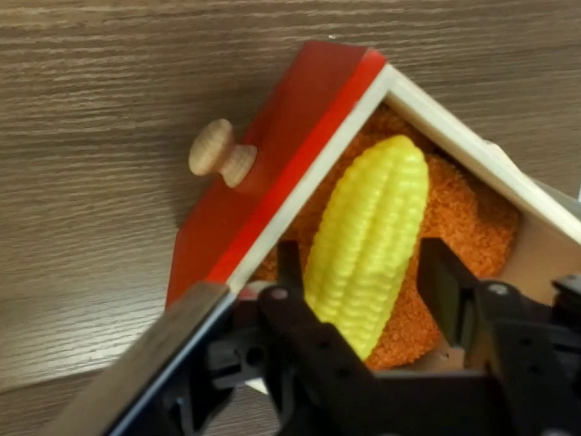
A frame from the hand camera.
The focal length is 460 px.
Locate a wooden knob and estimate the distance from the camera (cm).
221,153, 20 cm
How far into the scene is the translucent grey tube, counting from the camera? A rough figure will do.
Translucent grey tube not found
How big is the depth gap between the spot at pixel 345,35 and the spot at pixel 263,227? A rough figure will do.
8 cm
